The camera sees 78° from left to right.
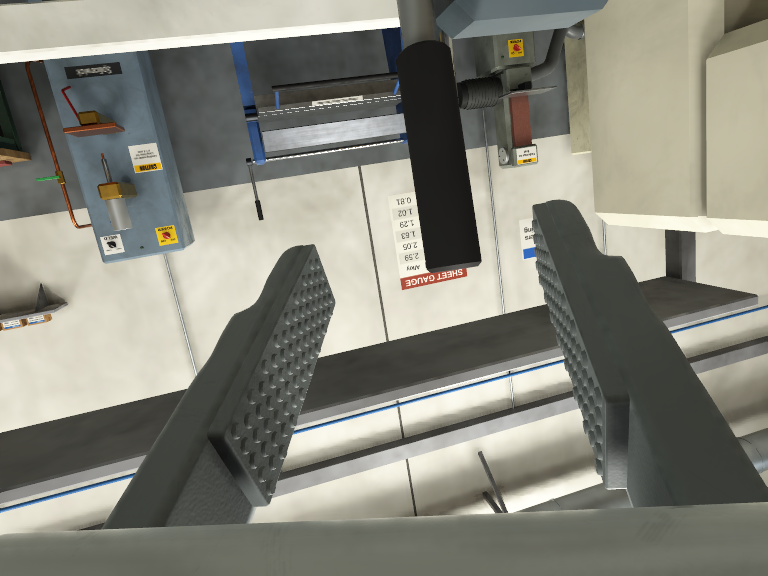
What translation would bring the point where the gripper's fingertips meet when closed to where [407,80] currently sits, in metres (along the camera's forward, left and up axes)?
(0.085, 0.001, 0.087)

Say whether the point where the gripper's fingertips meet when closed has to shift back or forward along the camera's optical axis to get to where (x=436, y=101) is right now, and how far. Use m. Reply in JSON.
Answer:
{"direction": "forward", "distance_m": 0.080}

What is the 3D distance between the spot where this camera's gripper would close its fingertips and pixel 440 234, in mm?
84

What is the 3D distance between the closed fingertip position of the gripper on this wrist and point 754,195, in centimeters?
43.6

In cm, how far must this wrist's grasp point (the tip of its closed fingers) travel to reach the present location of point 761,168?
43.1

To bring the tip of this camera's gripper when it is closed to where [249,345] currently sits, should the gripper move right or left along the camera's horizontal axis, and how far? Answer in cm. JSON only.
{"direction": "left", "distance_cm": 4.2}

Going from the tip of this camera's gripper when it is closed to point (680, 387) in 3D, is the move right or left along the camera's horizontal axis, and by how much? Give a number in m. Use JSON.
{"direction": "right", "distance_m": 0.028}

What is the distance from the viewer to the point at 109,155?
2.325m

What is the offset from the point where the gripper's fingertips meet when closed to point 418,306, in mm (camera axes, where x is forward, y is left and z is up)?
(3265, -234, -145)

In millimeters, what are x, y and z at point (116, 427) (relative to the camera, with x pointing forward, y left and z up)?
(691, 388, -202)

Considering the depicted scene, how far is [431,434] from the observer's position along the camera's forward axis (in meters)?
3.563

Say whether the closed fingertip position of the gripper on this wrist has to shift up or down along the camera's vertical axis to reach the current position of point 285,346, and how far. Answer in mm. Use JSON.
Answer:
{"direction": "down", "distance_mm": 27}

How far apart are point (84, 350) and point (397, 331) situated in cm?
199.3

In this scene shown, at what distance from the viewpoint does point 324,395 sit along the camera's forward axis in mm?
687

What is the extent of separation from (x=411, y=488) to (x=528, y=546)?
393.9cm

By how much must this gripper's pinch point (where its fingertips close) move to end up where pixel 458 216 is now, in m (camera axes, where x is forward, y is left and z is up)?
(0.081, -0.022, 0.021)

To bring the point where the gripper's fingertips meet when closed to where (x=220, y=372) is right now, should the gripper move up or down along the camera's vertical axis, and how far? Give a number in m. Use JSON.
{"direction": "down", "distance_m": 0.030}

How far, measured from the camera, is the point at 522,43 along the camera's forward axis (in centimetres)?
273.0

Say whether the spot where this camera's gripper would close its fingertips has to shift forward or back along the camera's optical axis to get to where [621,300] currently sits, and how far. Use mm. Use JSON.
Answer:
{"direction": "back", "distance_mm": 60}

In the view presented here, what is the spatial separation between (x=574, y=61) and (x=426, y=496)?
3.321m
